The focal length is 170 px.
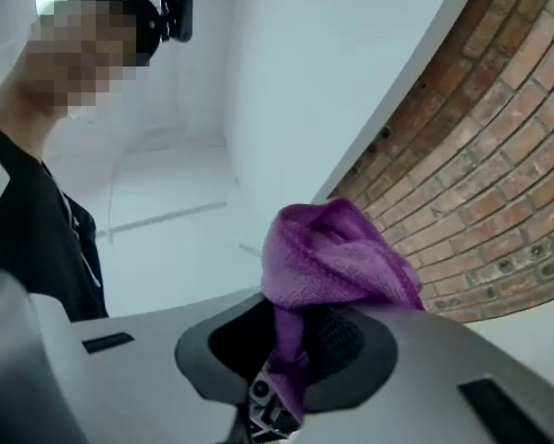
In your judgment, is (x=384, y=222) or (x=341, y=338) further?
(x=384, y=222)

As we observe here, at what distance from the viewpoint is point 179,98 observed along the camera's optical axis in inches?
53.91

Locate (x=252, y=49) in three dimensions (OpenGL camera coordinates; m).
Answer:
(-0.173, 1.054, -0.742)

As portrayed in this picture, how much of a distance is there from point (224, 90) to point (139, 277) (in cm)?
198.0

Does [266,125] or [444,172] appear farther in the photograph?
[266,125]

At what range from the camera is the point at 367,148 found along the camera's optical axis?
0.529 meters

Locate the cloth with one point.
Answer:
[336, 259]

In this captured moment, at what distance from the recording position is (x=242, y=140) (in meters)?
1.359

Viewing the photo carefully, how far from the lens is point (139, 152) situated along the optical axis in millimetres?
1673

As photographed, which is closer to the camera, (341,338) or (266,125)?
(341,338)

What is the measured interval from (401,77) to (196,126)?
6.944ft

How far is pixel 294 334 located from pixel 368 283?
0.179ft

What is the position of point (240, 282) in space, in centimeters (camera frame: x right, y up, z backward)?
(-31.3, -51.7, -143.2)

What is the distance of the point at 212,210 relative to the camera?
5.432 ft

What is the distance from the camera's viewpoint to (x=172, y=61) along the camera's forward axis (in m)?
1.015

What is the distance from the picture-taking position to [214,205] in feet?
5.516

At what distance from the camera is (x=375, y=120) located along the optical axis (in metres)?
0.361

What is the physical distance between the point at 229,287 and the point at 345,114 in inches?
56.44
